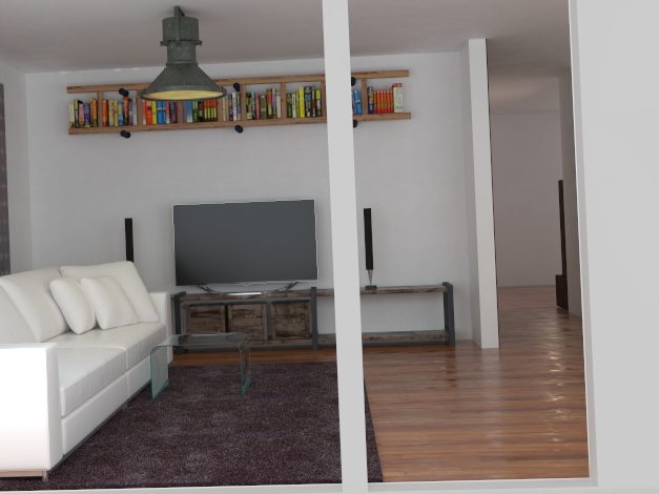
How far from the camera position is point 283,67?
8.14m

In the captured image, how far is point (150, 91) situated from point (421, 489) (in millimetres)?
3434

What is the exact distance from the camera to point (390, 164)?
8.16 metres

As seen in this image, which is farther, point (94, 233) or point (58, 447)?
point (94, 233)

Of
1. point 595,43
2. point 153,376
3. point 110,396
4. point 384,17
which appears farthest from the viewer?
point 384,17

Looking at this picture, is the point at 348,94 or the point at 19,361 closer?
the point at 348,94

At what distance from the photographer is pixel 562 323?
9.15m

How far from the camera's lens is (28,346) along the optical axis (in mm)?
4027

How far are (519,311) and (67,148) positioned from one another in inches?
202

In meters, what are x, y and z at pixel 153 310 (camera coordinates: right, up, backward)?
(-1.27, -0.46, -6.70)

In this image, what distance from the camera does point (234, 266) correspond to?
8.00 metres

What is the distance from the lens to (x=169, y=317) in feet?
22.9

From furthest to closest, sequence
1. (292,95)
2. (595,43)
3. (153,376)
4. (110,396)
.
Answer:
(292,95) > (153,376) > (110,396) > (595,43)

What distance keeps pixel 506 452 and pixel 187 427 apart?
1682 millimetres

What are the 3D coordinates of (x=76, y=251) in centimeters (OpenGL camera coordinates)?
(-226, -4, -820)

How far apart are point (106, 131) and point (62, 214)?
0.86 m

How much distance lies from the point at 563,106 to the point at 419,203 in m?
2.61

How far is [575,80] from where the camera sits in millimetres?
3243

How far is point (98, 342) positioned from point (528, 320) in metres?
5.15

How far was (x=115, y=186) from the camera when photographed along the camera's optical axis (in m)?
8.18

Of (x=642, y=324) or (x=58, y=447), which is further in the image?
(x=58, y=447)

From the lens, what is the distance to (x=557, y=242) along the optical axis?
13.7 m

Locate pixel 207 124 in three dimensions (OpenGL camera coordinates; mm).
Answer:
(-1058, 1062, -8009)
